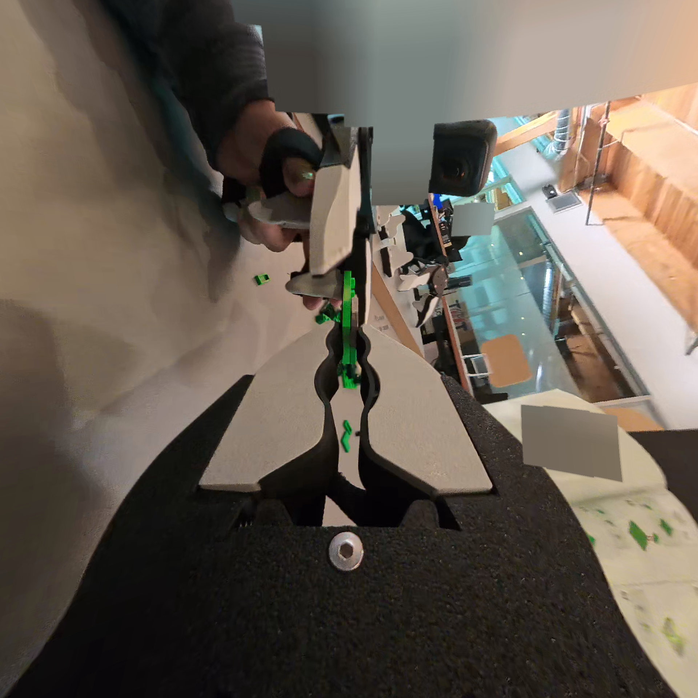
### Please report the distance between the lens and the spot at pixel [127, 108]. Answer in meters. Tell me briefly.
The distance from the camera to the spot at pixel [127, 108] is 0.171 meters.

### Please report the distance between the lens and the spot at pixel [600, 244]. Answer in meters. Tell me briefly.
The distance from the camera to the spot at pixel [600, 244] is 4.262 meters.

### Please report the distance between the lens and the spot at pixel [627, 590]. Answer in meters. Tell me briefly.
The distance from the camera to the spot at pixel [627, 590] is 0.331 meters.

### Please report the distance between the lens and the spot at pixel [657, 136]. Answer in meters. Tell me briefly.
The distance from the camera to the spot at pixel [657, 136] is 3.222 meters.

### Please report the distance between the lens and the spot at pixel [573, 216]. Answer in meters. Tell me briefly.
The distance from the camera to the spot at pixel [573, 216] is 4.713 meters.

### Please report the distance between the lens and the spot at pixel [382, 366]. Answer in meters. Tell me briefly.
The distance from the camera to the spot at pixel [382, 366] is 0.099 meters.

